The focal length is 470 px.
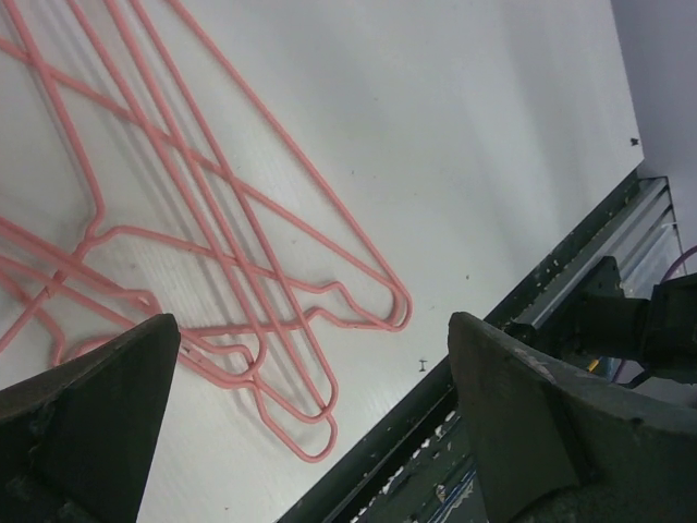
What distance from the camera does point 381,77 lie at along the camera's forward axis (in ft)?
1.165

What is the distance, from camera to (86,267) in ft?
0.747

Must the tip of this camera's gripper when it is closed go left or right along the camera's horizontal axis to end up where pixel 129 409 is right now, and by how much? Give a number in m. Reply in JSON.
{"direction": "left", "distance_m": 0.039}

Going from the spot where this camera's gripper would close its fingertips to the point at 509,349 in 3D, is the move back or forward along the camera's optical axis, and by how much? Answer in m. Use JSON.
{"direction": "back", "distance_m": 0.039}

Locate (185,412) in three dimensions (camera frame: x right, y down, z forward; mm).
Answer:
(-92, 85, 259)

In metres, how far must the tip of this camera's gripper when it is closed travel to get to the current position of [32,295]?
0.152

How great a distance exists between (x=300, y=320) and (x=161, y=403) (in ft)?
0.574

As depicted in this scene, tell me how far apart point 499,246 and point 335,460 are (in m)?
0.243

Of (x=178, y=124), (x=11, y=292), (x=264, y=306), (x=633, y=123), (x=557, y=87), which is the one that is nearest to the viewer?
(x=11, y=292)

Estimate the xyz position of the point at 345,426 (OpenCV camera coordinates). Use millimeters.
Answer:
(-2, 116, 331)

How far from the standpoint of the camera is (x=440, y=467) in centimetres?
39.1

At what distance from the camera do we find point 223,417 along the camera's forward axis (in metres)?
0.274

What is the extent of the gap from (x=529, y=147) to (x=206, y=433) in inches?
15.64

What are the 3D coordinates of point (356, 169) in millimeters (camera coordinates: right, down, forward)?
(5, -66, 339)

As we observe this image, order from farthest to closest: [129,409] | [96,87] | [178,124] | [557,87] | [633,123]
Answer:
1. [633,123]
2. [557,87]
3. [178,124]
4. [96,87]
5. [129,409]

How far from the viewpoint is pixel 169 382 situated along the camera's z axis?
0.451ft

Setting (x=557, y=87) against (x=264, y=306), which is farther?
(x=557, y=87)

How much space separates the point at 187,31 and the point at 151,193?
9.7 cm

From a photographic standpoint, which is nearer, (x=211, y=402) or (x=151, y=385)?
(x=151, y=385)

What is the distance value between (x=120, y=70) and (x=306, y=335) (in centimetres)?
18.9

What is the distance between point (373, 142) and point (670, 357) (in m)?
0.322

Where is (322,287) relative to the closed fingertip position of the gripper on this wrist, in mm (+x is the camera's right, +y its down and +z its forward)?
(-6, -2, 170)

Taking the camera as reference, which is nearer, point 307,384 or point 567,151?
point 307,384

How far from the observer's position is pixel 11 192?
208mm

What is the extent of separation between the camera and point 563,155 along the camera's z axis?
1.700ft

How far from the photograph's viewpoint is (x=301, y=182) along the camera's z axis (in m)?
0.309

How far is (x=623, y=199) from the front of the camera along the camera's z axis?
63.6 centimetres
